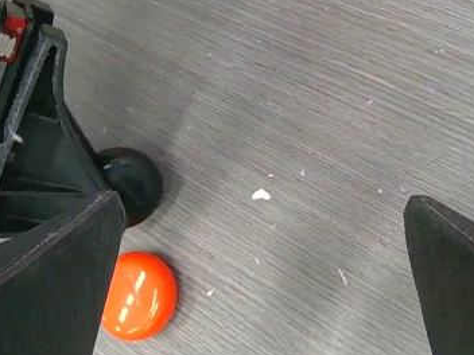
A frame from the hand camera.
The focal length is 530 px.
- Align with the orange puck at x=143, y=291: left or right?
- Pretty sure it's left.
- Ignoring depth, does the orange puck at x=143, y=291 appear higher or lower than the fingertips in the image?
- The orange puck at x=143, y=291 is lower in the image.
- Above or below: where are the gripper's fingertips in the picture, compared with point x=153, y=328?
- The gripper's fingertips appear above point x=153, y=328 in the picture.
